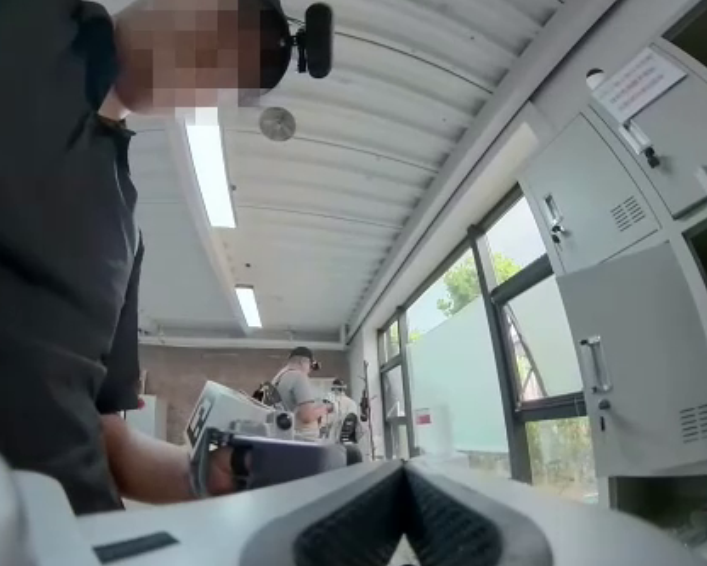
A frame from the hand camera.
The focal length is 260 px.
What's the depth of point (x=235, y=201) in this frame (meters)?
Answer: It's about 2.264 meters away.
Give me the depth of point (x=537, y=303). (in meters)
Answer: The camera is 1.367 meters from point (x=537, y=303).
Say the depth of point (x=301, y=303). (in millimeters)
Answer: 3980 millimeters.
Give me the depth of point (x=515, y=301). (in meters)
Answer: Somewhere near 1.559 meters.
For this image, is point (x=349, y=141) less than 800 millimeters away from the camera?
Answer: no
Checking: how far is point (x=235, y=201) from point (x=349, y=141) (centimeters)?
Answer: I get 110.3 centimeters.
